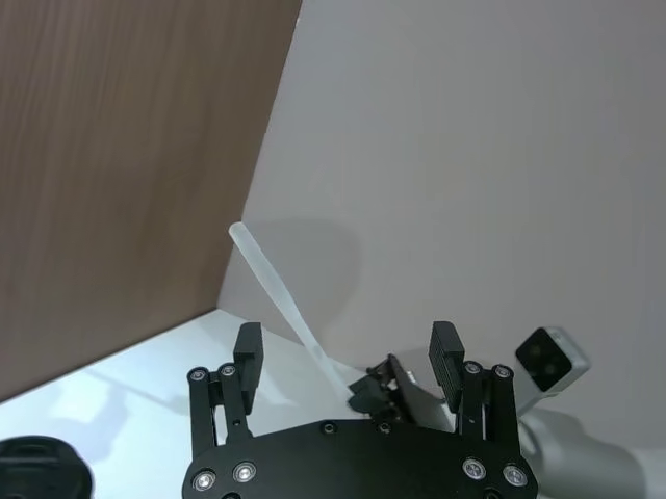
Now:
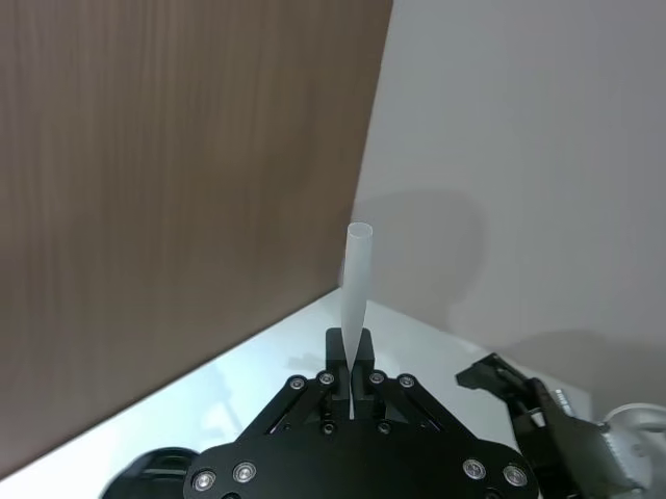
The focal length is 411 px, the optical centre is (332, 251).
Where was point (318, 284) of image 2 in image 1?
[199, 302]
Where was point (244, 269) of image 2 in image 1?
[124, 274]
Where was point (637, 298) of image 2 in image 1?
[474, 320]
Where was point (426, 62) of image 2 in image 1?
[316, 106]
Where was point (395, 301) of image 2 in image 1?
[275, 323]
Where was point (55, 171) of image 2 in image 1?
out of view
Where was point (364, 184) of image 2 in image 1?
[253, 209]
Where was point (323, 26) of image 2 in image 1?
[228, 56]
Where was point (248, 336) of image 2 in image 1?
[120, 348]
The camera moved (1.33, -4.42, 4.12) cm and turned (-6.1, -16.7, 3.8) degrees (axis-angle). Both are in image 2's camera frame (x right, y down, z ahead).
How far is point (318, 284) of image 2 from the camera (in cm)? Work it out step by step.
In image 1: (199, 302)
Lens distortion: small
Without the rotation = (199, 302) rotated by (6.1, 16.7, -3.8) degrees = (326, 261)
Shift in y = 261 - 284 = -23 px
Pixels from centre = 261 - 251 = 10 px
Depth = (focal length * move down - pixels from centre * move ahead) / shift = (411 * (-4.42) - 10 * 4.12) / (-23) = (-1816.62 - 41.2) / (-23) = -1857.82 / (-23) = 80.8 cm
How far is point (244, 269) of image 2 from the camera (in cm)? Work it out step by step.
In image 1: (124, 274)
Lens distortion: small
Without the rotation = (124, 274) rotated by (6.1, 16.7, -3.8) degrees = (259, 239)
Shift in y = 239 - 269 = -30 px
Pixels from centre = 239 - 251 = -12 px
Depth = (focal length * move down - pixels from centre * move ahead) / shift = (411 * (-4.42) - (-12) * 4.12) / (-30) = (-1816.62 - (-49.44)) / (-30) = -1767.18 / (-30) = 58.9 cm
